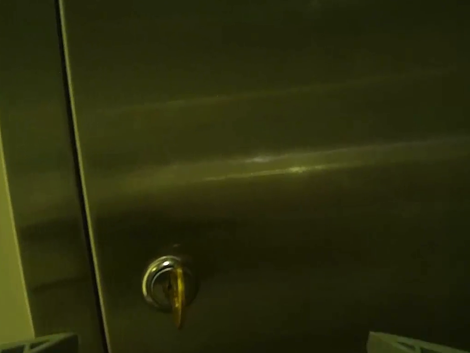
Edge to edge, the brass key spans 0.021 m.
The image puts the brass key at a depth of 0.171 m.
